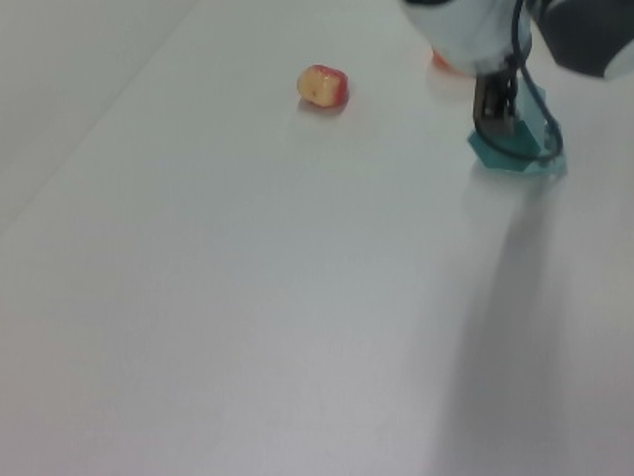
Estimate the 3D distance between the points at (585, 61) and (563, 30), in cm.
2.8
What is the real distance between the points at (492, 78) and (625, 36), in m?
0.220
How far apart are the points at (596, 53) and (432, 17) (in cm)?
12.2
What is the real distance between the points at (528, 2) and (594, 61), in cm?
7.4
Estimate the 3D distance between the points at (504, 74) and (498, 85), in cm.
2.8
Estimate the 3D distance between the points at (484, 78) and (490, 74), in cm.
0.9
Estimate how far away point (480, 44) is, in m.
0.785
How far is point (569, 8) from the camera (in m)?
0.692
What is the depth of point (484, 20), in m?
0.737
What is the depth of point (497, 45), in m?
0.797
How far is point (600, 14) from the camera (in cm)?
67.6
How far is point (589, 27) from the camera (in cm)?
68.1
